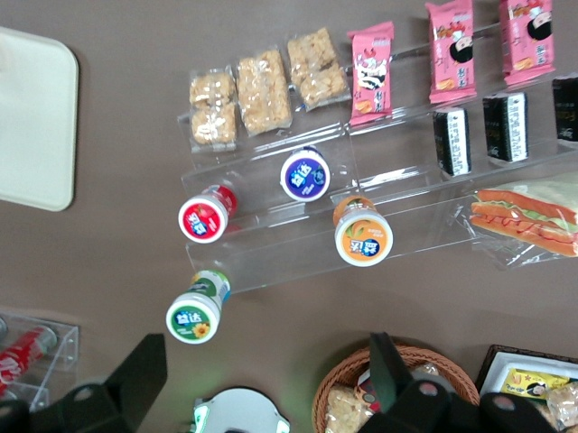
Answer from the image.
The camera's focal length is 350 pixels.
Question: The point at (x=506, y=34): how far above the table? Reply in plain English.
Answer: Its height is 4 cm.

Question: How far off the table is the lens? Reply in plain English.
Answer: It's 55 cm up.

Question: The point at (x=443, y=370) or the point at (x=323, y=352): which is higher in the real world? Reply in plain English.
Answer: The point at (x=443, y=370) is higher.

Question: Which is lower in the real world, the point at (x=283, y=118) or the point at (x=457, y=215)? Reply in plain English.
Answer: The point at (x=457, y=215) is lower.

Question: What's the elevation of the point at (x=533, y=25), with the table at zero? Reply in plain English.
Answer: It's 6 cm up.

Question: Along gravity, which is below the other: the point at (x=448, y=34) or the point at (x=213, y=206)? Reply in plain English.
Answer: It's the point at (x=448, y=34).

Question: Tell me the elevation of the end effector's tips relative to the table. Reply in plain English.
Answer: The drop is 42 cm.

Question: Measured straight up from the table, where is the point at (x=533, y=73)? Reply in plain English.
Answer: It's 5 cm up.

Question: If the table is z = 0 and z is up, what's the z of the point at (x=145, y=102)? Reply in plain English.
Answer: Its height is 0 cm.

